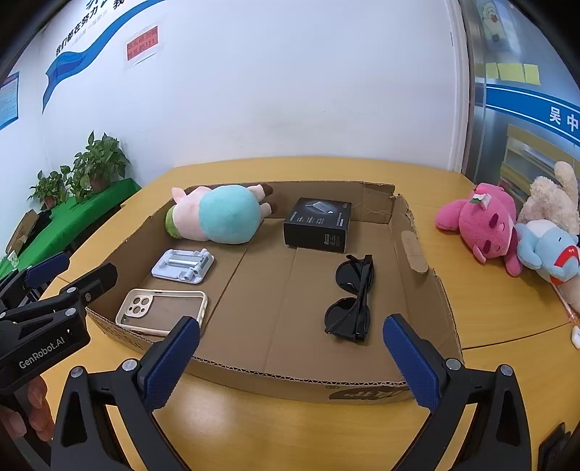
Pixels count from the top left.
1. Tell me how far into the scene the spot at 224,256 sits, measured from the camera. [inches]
14.6 inches.
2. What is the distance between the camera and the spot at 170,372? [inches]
2.8 inches.
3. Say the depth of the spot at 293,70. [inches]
24.8 inches.
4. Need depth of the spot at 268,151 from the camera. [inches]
34.1 inches.
